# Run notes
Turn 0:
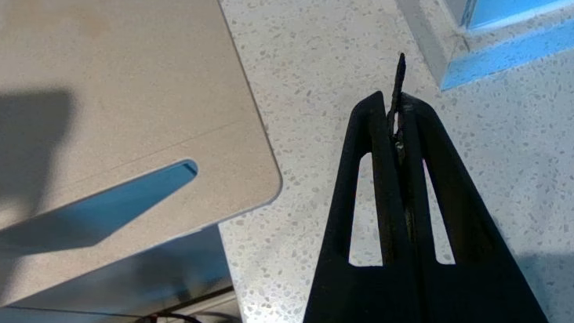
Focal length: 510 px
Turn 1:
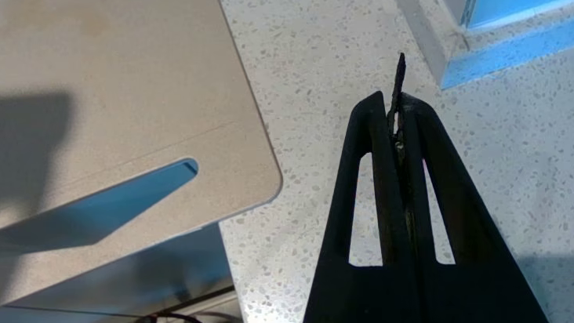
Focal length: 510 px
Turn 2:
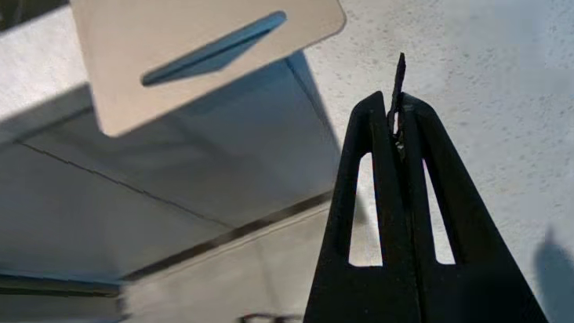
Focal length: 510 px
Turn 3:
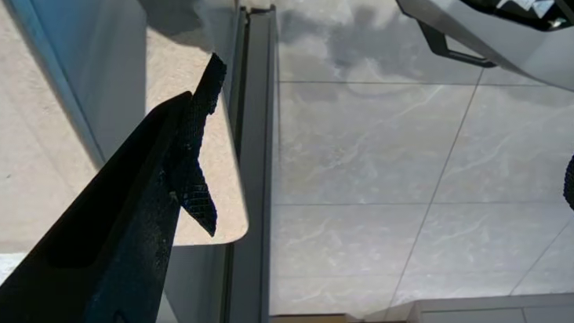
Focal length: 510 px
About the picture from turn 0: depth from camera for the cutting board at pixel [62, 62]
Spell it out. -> three hundred eighty-five millimetres
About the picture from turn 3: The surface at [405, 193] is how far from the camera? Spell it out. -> one thousand five hundred eighteen millimetres
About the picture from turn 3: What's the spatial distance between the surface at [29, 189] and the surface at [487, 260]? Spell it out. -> one thousand eight hundred seventy-four millimetres
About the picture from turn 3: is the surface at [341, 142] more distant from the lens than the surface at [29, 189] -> yes
